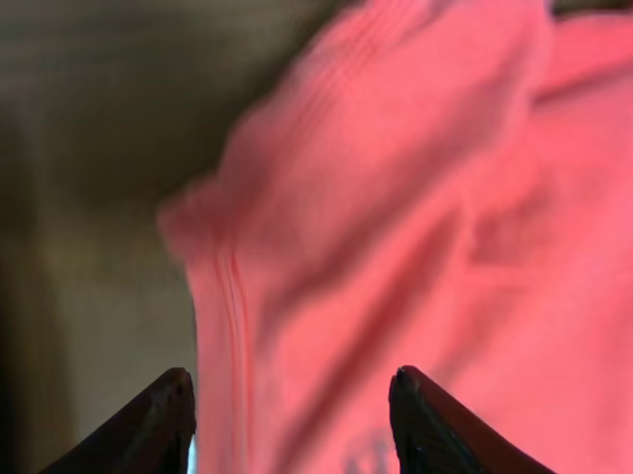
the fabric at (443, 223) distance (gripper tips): 12.3 cm.
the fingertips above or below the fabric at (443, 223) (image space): Below.
